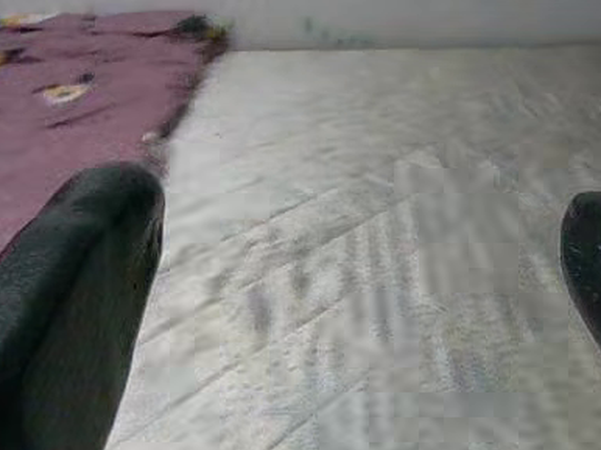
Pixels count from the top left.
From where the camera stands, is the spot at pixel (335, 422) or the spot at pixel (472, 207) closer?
the spot at pixel (335, 422)
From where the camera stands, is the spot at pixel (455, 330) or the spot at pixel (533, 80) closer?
the spot at pixel (455, 330)
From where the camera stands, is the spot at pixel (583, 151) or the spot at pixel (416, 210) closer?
the spot at pixel (416, 210)
